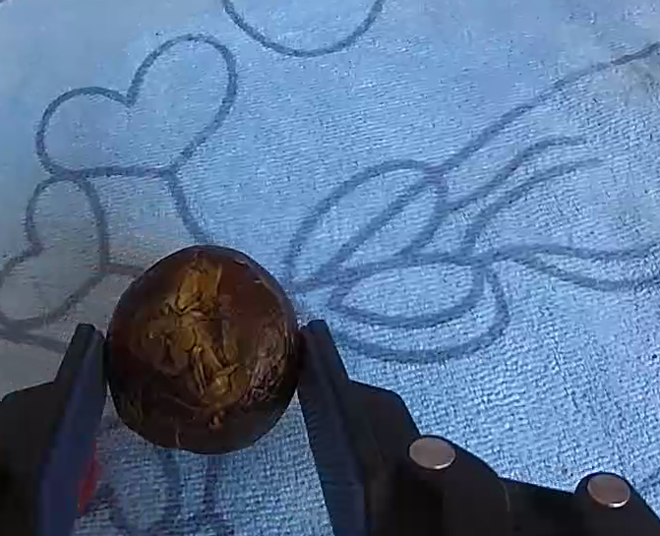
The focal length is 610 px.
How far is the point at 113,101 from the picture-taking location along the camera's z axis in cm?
20.3

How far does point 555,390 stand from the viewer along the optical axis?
0.480 ft

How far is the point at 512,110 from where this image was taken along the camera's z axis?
0.192 m

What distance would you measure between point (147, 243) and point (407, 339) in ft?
0.261

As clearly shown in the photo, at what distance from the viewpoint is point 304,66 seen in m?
0.206

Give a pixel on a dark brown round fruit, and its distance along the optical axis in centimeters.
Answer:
(203, 348), 11.0 centimeters

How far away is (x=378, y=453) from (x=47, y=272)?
129 millimetres

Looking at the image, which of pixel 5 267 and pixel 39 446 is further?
pixel 5 267

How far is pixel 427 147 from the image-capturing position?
0.615 ft

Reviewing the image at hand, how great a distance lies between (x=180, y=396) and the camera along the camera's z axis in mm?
108

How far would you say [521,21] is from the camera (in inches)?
8.41

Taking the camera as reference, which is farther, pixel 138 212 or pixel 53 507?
pixel 138 212

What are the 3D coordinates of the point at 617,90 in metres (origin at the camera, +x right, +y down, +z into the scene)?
(0.104, -0.057, 0.192)

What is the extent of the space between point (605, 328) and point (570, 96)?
0.277 feet

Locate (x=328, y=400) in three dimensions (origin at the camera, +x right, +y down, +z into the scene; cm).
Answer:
(0.0, 2.1, 9.7)

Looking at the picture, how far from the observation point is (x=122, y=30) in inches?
8.75

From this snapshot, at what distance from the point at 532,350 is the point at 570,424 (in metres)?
0.023

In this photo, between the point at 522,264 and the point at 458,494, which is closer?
the point at 458,494
